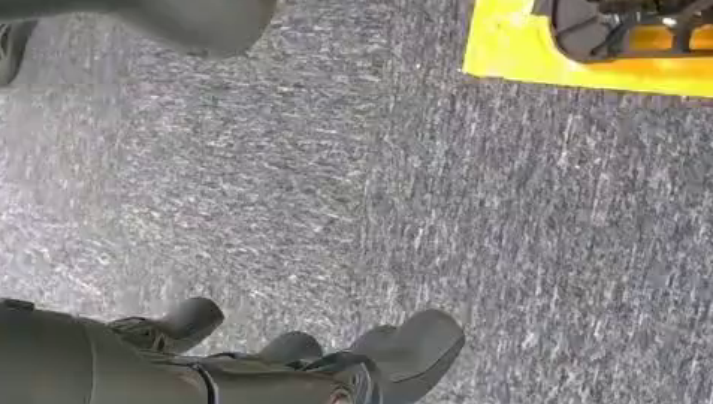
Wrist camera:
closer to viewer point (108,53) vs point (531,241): Point (531,241).
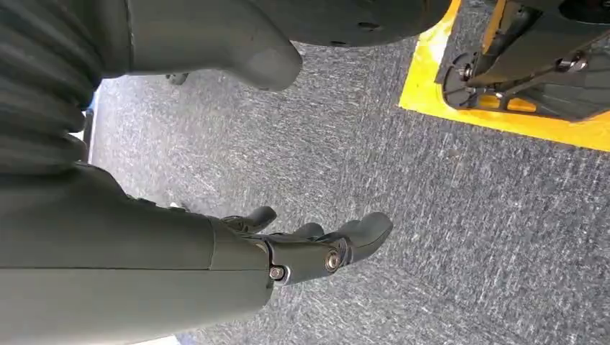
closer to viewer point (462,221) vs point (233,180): Point (462,221).
